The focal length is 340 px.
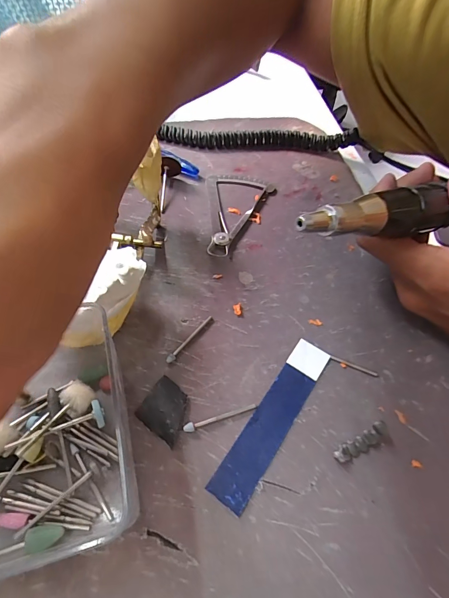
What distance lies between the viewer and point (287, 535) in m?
0.165

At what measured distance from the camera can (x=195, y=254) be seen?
260 millimetres

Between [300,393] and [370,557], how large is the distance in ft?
0.263

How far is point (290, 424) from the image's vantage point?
193 mm

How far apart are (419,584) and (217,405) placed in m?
0.121

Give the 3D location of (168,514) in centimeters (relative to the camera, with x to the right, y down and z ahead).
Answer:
(-2.7, 10.5, 16.7)

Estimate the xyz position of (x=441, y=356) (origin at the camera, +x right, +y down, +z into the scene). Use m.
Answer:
(0.137, 0.036, 0.221)

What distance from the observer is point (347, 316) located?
0.234 metres

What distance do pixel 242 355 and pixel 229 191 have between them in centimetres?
15.5

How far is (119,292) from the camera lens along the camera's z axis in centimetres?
19.2

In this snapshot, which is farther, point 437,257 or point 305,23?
point 305,23

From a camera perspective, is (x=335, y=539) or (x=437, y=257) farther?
(x=437, y=257)

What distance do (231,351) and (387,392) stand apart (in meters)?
0.095

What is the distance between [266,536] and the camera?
164mm

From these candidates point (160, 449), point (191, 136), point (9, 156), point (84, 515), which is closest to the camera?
point (9, 156)

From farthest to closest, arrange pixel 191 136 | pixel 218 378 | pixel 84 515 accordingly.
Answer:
pixel 191 136 > pixel 218 378 > pixel 84 515

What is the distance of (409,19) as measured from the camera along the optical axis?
20.6 centimetres

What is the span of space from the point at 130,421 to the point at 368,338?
0.510 feet

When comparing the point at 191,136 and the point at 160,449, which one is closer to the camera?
the point at 160,449

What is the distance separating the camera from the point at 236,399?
0.200 meters

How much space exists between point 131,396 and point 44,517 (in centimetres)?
6.7

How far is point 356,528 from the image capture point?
6.59 inches

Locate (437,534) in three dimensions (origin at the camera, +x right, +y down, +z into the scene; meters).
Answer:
(0.103, 0.114, 0.168)
